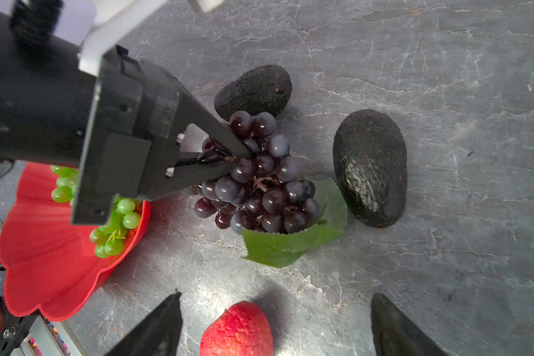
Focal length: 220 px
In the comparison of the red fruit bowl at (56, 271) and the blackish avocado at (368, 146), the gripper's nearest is the blackish avocado.
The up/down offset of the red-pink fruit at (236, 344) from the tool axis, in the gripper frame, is 8 cm down.
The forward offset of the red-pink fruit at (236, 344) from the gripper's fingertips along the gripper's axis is 3 cm.
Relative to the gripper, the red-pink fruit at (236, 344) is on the left.
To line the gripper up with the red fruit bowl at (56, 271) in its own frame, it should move 27 cm left and 13 cm down.
